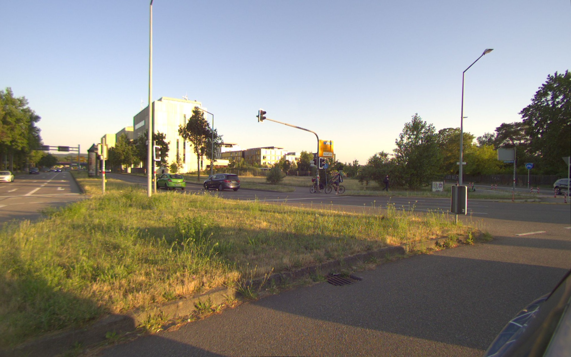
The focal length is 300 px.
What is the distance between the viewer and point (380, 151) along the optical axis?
31867 mm

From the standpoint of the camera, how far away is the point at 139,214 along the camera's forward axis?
8430 millimetres

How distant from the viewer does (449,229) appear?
718 cm

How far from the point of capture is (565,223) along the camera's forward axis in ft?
31.6

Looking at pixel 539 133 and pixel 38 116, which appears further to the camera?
pixel 539 133

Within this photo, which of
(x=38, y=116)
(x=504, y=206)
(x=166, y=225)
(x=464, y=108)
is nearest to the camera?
(x=166, y=225)

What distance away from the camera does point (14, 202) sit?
47.5 feet

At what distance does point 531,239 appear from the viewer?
23.3 ft

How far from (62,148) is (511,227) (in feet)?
288

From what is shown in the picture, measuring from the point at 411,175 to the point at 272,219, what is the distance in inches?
1050

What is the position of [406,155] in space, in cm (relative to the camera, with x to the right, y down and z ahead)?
(1279, -198, 3025)

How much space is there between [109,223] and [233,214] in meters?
3.39

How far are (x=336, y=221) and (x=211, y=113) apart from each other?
3678cm

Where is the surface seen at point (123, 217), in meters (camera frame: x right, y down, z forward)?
(-4.14, 1.07, 7.75)

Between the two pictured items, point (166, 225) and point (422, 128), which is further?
point (422, 128)

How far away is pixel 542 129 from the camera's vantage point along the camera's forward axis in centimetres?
5361

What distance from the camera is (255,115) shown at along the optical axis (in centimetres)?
2178

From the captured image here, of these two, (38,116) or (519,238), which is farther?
(38,116)

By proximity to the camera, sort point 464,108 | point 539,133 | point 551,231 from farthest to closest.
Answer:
point 539,133 → point 464,108 → point 551,231

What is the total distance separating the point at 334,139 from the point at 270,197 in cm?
1028

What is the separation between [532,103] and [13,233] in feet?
245

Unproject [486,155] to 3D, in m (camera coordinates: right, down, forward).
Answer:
(45.21, -4.24, 65.20)

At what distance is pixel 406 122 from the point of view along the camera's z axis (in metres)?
31.8
